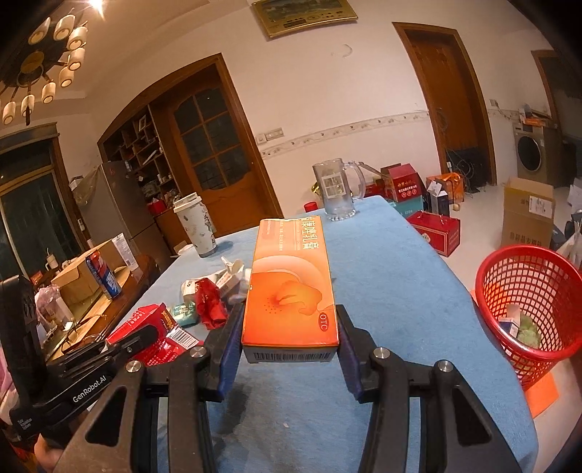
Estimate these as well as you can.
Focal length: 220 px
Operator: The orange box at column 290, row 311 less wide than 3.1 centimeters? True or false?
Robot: false
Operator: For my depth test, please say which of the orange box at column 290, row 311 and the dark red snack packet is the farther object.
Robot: The dark red snack packet, it's more distant.
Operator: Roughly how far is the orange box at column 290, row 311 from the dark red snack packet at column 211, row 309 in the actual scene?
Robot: Roughly 25.5 centimeters.
